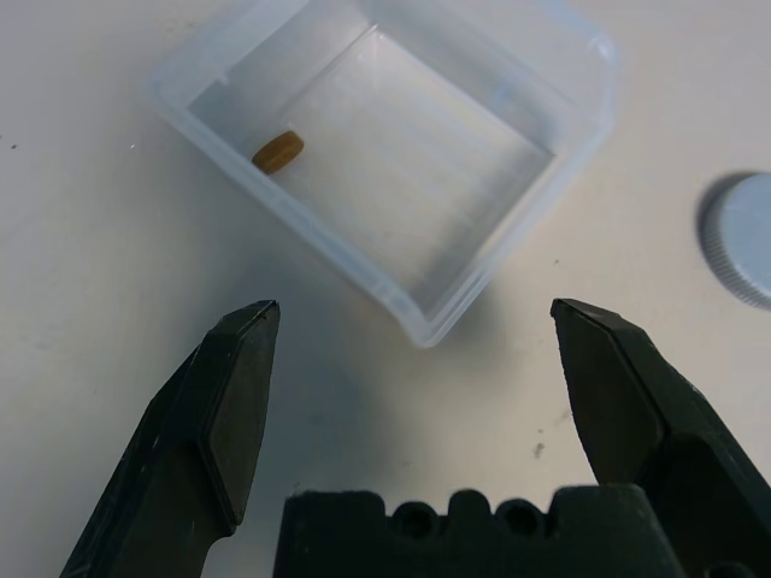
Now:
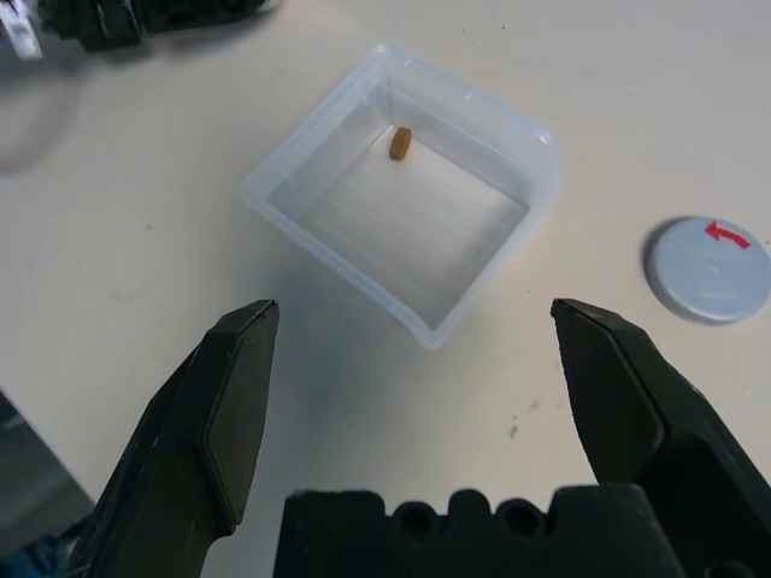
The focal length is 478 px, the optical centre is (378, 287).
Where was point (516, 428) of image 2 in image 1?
[542, 444]
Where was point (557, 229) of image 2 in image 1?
[587, 178]
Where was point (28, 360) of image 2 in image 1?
out of view
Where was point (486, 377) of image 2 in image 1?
[498, 377]
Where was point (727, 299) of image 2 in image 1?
out of view
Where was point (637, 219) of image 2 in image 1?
[687, 170]
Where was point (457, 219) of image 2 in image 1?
[457, 160]
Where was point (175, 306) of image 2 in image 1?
[52, 271]
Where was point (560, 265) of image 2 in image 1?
[593, 227]
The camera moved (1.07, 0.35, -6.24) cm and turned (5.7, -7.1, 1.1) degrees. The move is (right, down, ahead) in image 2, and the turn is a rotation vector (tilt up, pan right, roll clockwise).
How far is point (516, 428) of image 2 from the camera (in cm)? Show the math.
Match in image 1: (542, 444)
Lens distortion: small
With the camera's turn undone = (542, 444) rotated by (-5.7, 7.1, -1.1) degrees = (624, 505)
Parallax in x = 624 − 516 = 108 px
Pixels from centre = 624 − 378 = 246 px
Depth = (focal length × move right − pixels from centre × move ahead) ÷ parallax = (478 × 1.07 − 246 × (-6.24)) ÷ 108 = (511.46 − (-1535.04)) ÷ 108 = 2046.5 ÷ 108 = 18.9 cm
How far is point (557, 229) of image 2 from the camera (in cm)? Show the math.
Match in image 1: (587, 178)
Lens distortion: small
With the camera's turn undone = (587, 178) rotated by (-5.7, 7.1, -1.1) degrees = (655, 217)
Parallax in x = 655 − 557 = 98 px
Pixels from centre = 655 − 378 = 277 px
Depth = (focal length × move right − pixels from centre × move ahead) ÷ parallax = (478 × 1.07 − 277 × (-6.24)) ÷ 98 = (511.46 − (-1728.48)) ÷ 98 = 2239.94 ÷ 98 = 22.9 cm
